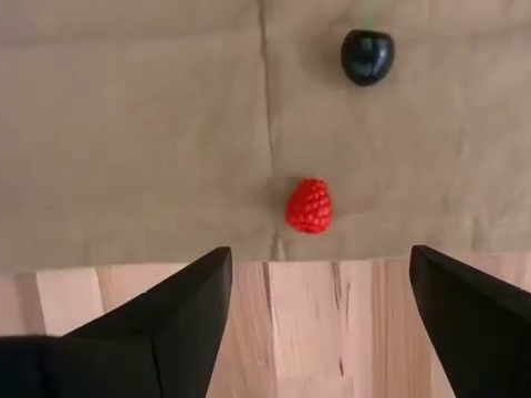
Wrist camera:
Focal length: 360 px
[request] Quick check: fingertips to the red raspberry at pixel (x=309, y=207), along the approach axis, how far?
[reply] 66 millimeters
